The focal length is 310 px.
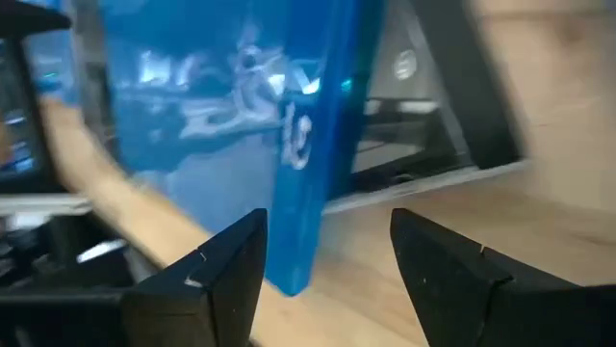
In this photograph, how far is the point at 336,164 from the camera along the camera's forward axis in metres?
0.117

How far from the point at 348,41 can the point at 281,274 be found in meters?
0.094

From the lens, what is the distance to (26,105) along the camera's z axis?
443mm

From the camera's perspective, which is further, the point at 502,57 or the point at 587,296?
the point at 502,57

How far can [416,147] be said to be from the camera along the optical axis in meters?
0.104

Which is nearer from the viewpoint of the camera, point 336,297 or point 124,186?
point 336,297

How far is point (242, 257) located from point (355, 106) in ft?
0.213

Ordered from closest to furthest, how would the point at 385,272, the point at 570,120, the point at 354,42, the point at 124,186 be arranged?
the point at 570,120
the point at 354,42
the point at 385,272
the point at 124,186

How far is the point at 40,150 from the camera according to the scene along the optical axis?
1.513ft

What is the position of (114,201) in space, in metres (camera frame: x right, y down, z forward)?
(-0.206, 0.030, 0.333)

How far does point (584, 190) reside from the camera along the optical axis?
0.078 m

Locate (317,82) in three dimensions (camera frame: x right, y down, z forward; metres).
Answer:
(0.004, -0.031, 0.105)

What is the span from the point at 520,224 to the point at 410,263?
0.109 feet

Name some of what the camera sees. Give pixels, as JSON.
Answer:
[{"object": "blue case", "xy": [241, 115]}]

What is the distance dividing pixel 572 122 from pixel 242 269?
89 mm

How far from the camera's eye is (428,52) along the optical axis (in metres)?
0.094

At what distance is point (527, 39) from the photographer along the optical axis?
0.078 metres

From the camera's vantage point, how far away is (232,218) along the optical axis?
0.171 metres
